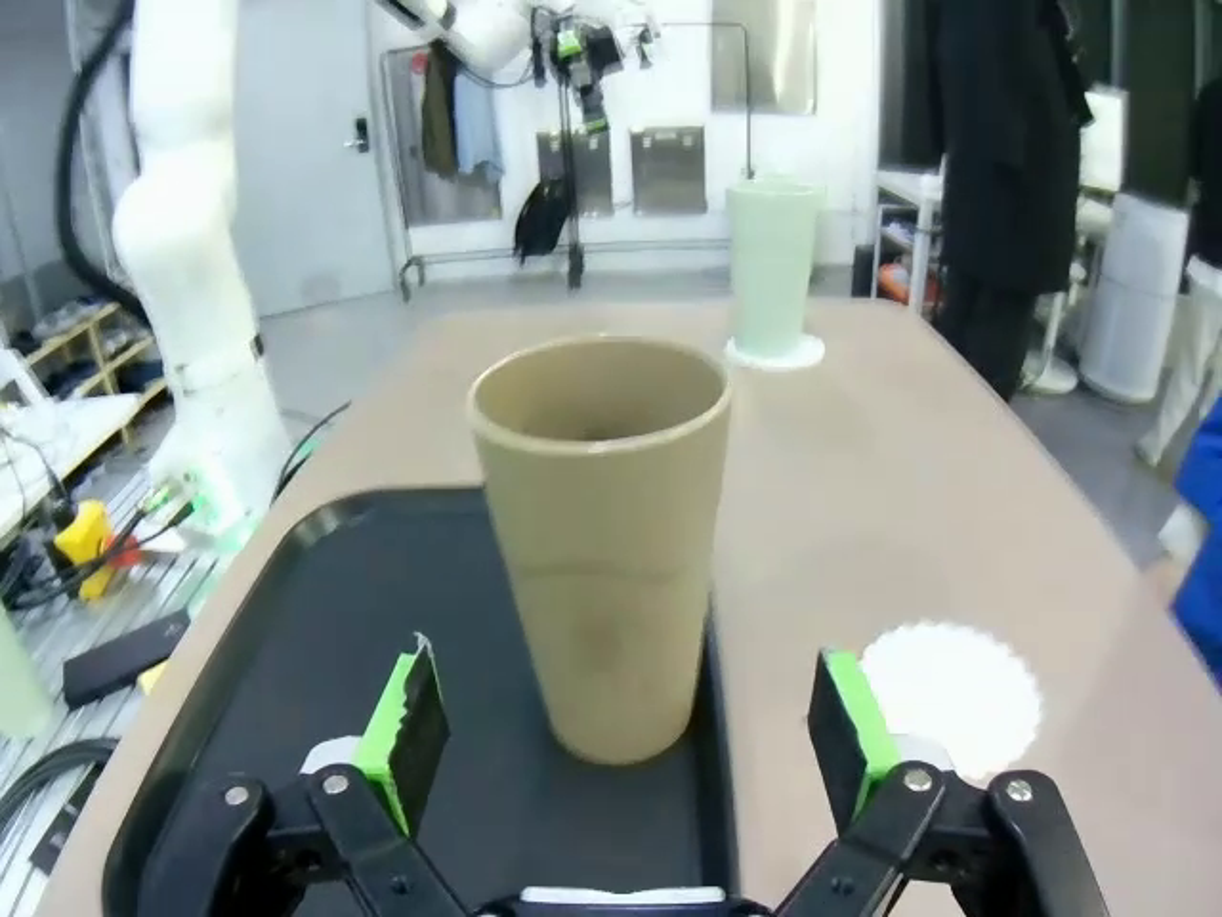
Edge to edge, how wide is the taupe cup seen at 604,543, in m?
Approx. 0.072 m.
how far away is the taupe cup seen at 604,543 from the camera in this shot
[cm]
Approx. 20.3 cm.
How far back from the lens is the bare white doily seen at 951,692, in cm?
Approx. 29.6 cm.
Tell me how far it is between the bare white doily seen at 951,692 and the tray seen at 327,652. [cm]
Approx. 31.5 cm.
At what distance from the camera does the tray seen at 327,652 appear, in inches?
Approx. 13.1 in.
